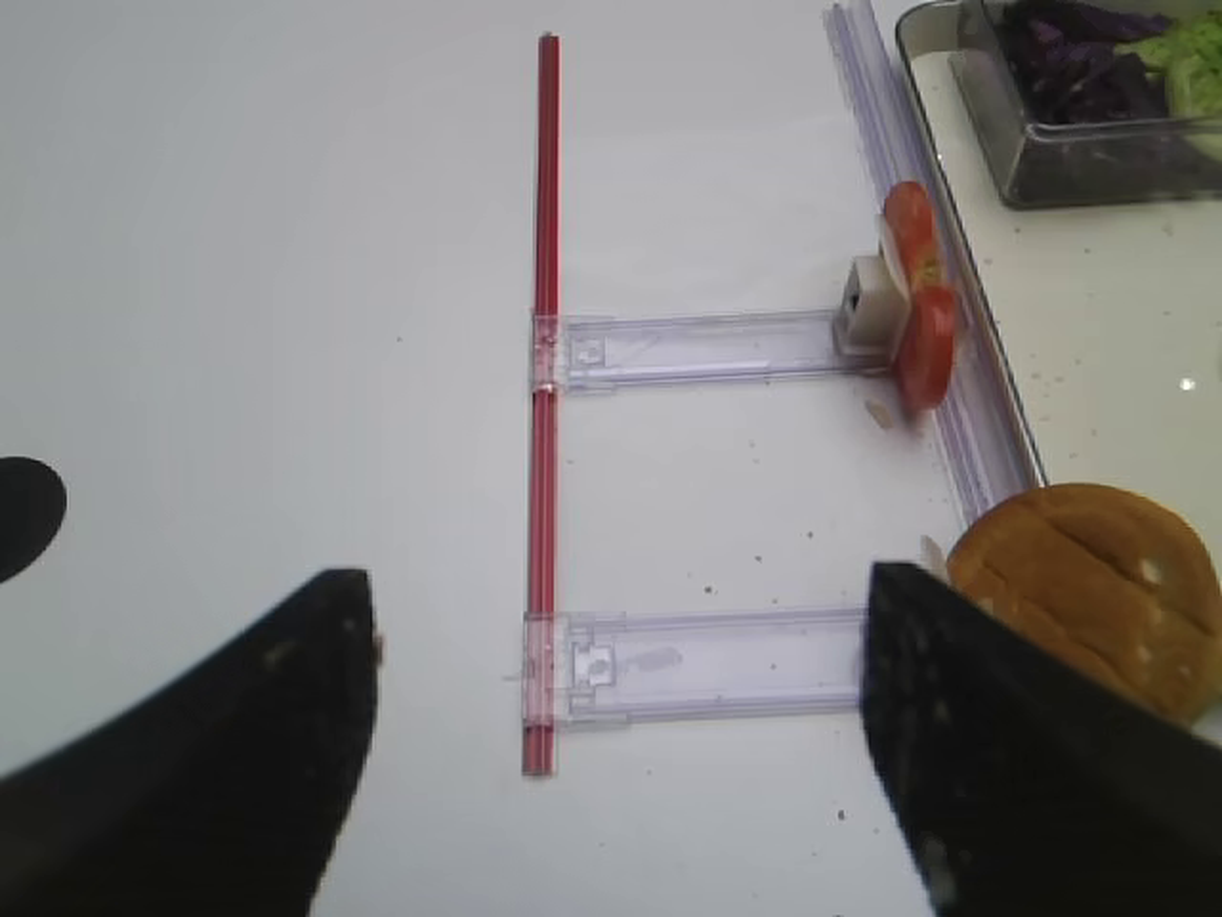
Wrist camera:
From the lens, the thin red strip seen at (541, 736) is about 321 mm away.
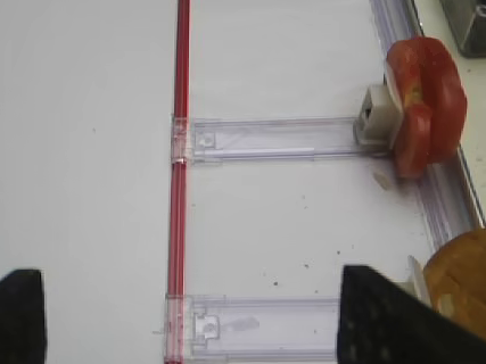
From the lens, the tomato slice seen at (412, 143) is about 339 mm away.
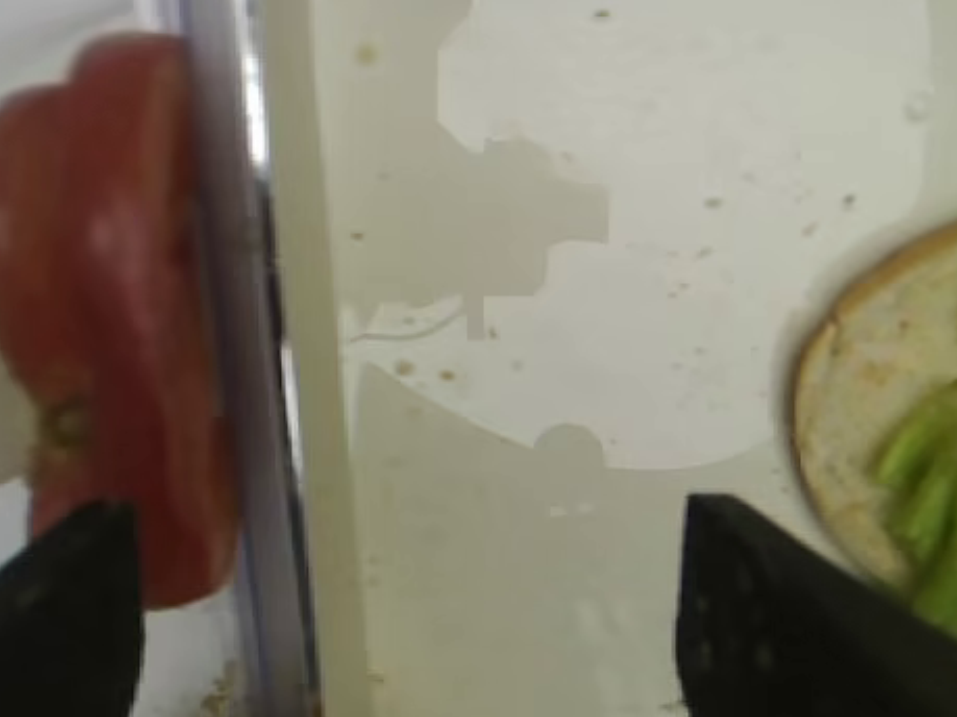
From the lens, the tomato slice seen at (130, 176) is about 140 mm away.
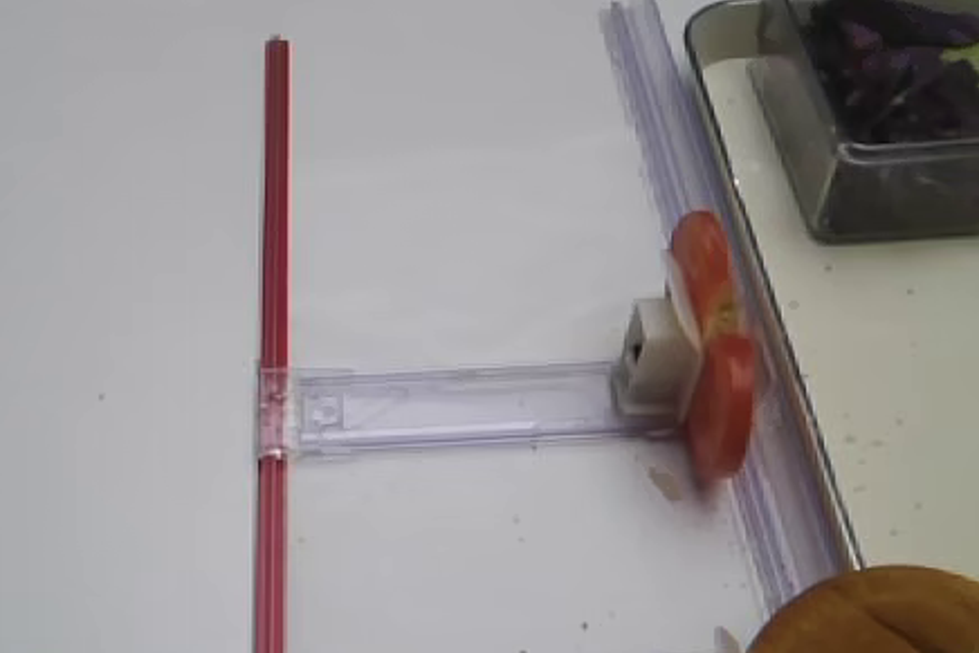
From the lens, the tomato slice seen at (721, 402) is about 344 mm away.
